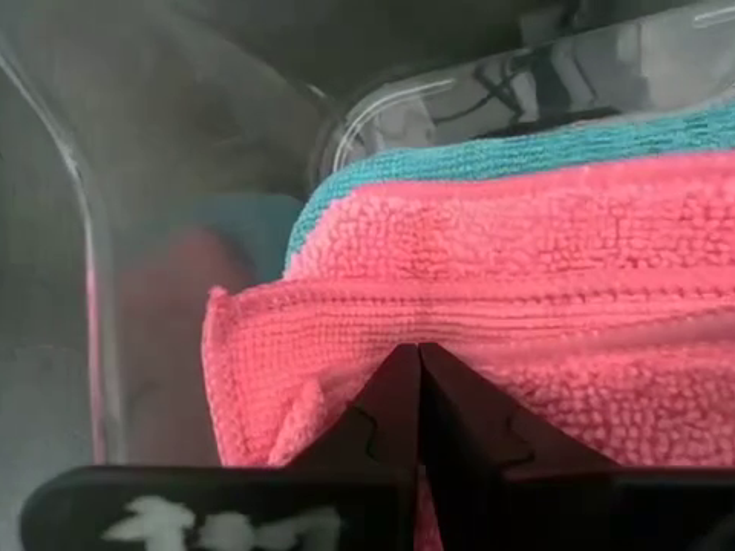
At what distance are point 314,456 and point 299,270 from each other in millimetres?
64

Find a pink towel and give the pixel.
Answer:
[565, 291]

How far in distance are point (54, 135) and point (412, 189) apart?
148mm

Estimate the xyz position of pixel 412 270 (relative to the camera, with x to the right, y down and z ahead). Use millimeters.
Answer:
(10, -1, 111)

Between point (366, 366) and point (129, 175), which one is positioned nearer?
point (366, 366)

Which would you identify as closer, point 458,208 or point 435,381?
point 435,381

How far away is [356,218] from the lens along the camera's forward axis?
0.376 feet

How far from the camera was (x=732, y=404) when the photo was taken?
87 mm

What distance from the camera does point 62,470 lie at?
17.3 cm

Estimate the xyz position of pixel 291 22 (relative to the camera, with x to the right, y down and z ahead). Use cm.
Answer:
(-2.5, -8.2, 16.0)

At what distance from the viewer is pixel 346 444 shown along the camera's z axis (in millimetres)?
62

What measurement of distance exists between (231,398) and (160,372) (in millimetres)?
73

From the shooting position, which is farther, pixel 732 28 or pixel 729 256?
pixel 732 28

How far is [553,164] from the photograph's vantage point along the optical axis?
10.9cm

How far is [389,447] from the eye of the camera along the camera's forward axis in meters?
0.06

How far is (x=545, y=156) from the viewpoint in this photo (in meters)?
0.11

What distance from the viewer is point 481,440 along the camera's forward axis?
64 mm

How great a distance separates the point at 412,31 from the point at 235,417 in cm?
12.0
